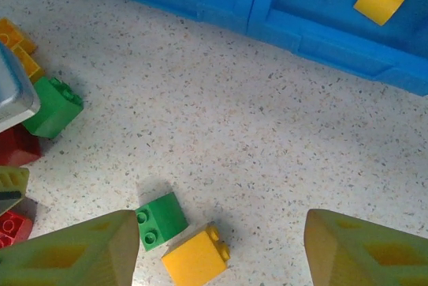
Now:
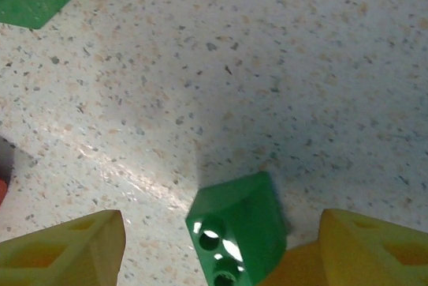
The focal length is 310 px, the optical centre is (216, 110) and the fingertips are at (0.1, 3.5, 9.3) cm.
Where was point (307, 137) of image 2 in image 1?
[189, 171]
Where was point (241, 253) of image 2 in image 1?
[157, 224]
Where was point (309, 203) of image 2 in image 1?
[196, 205]
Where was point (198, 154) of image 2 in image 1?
[138, 189]
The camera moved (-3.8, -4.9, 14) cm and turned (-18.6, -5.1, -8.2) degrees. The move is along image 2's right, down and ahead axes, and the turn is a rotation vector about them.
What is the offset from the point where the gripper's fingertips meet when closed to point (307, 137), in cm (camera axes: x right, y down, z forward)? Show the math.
Same point in image 1: (189, 171)
Lens distortion: small
With the camera's turn undone = (189, 171) rotated by (18.6, 5.1, 8.2) degrees = (216, 67)
Disparity in x = 216 - 307 = -91 px
Pixels from centre = 216 - 216 = 0 px
Depth = (focal length * move right - pixels from centre * move ahead) / disparity = (310 * (-3.8) - 0 * 14) / (-91) = (-1178 - 0) / (-91) = -1178 / (-91) = 12.9 cm
Right of the camera = (x - centre x) * depth / focal length = (307 - 216) * 12.9 / 310 = 3.8 cm
Down from the camera = (y - centre y) * depth / focal length = (137 - 110) * 12.9 / 310 = 1.1 cm
Offset = (right, down, depth) - fingertips = (3.8, 1.1, 12.9) - (0.1, 3.5, 9.3) = (3.7, -2.4, 3.6) cm
If I closed now, would that point be between the fingertips? no
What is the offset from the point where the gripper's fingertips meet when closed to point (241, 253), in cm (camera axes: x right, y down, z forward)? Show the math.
Same point in image 1: (157, 224)
Lens distortion: small
With the camera's turn undone = (157, 224) rotated by (18.6, 5.1, 8.2) degrees = (180, 111)
Disparity in y = 111 - 253 = -142 px
Pixels from centre = 111 - 110 = 1 px
Depth = (focal length * move down - pixels from centre * move ahead) / disparity = (310 * (-4.9) - 1 * 14) / (-142) = (-1519 - 14) / (-142) = -1533 / (-142) = 10.8 cm
Right of the camera = (x - centre x) * depth / focal length = (241 - 216) * 10.8 / 310 = 0.9 cm
Down from the camera = (y - centre y) * depth / focal length = (253 - 110) * 10.8 / 310 = 5.0 cm
Offset = (right, down, depth) - fingertips = (0.9, 5.0, 10.8) - (0.1, 3.5, 9.3) = (0.8, 1.5, 1.5) cm
If I closed now, would that point be between the fingertips? no
